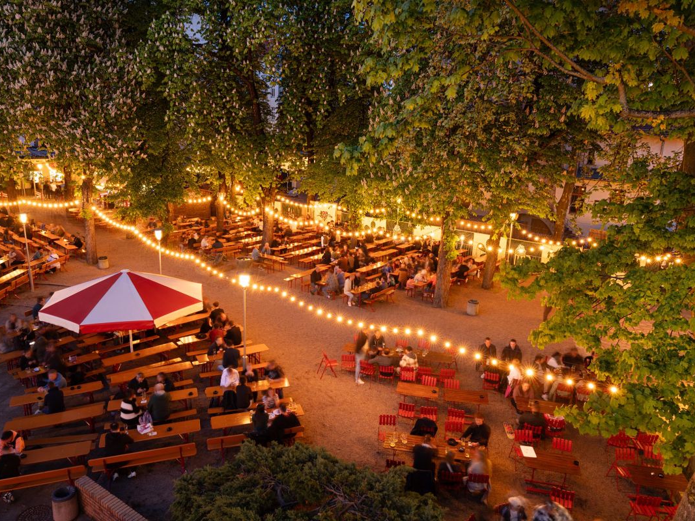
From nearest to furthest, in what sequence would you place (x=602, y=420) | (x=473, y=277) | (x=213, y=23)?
(x=602, y=420), (x=213, y=23), (x=473, y=277)

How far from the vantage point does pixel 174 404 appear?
11.5 metres

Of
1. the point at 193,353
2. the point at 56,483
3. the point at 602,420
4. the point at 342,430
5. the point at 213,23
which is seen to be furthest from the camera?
the point at 213,23

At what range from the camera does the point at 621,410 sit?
575 centimetres

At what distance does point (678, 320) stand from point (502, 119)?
8720mm

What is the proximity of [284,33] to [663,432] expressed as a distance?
56.2 ft

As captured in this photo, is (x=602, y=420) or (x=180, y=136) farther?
(x=180, y=136)

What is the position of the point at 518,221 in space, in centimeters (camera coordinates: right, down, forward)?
(959, -222, 2651)

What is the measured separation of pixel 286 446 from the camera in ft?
30.5

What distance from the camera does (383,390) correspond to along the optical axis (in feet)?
40.6

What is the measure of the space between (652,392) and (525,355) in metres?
9.45

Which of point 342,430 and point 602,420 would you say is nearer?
point 602,420

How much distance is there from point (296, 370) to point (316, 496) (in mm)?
6593

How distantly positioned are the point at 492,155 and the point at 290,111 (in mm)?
9808

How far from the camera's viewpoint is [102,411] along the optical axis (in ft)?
33.0

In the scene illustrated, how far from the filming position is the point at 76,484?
26.3 ft

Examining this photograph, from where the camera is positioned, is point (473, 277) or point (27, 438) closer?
point (27, 438)

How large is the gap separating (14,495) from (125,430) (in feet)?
6.60

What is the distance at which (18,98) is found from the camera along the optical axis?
56.6 ft

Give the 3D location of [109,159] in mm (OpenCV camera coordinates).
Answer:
(-9710, -4100, 19011)

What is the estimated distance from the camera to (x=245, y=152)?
20526 mm

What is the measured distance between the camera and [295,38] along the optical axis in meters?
17.9

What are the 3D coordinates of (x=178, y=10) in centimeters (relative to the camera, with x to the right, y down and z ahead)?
(-673, -995, 1858)
